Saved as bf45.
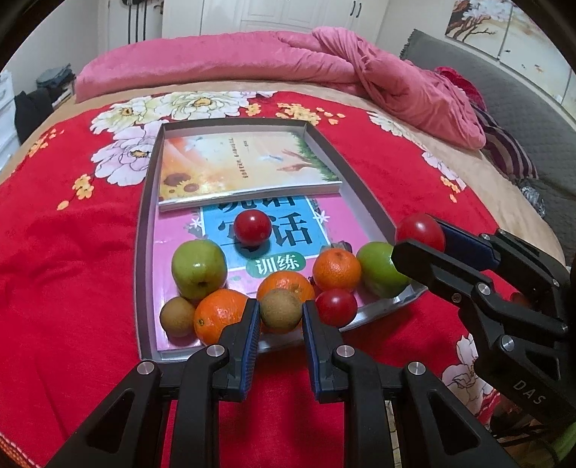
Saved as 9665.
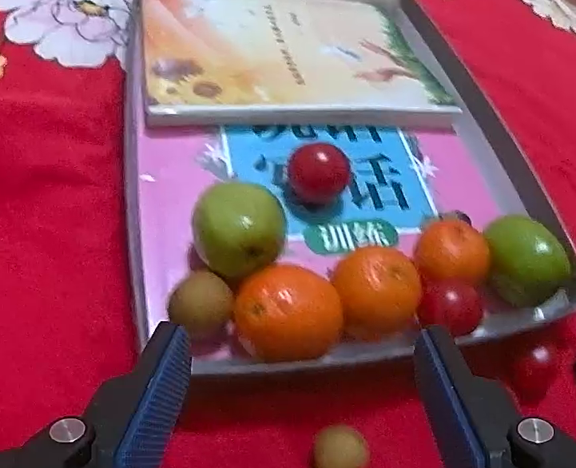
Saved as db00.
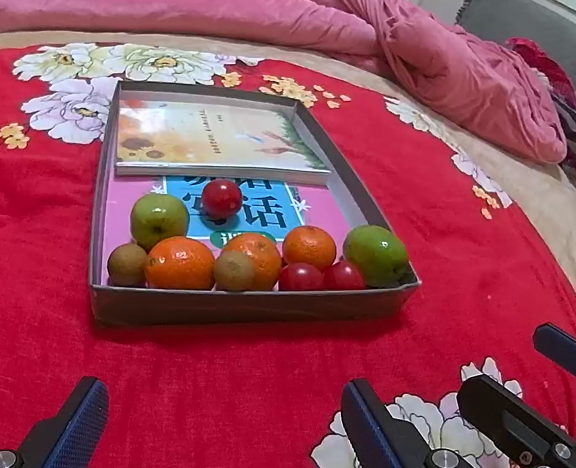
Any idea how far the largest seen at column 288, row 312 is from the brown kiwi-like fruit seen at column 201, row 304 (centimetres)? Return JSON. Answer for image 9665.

{"result_cm": 3.4}

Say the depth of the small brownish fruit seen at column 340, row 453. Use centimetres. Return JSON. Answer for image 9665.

{"result_cm": 17.7}

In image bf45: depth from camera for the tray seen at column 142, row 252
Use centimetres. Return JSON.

{"result_cm": 15.2}

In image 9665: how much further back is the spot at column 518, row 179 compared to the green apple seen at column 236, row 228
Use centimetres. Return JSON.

{"result_cm": 9.2}

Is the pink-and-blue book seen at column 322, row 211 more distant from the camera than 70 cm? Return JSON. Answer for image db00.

{"result": false}

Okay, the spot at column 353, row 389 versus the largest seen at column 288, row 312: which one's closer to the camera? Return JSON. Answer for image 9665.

{"result": "largest seen at column 288, row 312"}

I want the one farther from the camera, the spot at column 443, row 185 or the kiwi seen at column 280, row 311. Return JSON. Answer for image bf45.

{"result": "spot at column 443, row 185"}

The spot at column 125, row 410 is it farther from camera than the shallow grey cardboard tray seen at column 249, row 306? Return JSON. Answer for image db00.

{"result": false}

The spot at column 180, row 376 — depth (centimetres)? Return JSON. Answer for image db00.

{"result_cm": 19.3}

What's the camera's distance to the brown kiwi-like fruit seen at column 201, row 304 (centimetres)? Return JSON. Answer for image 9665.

{"result_cm": 18.3}

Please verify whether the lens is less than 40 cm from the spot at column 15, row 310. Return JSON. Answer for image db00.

{"result": true}

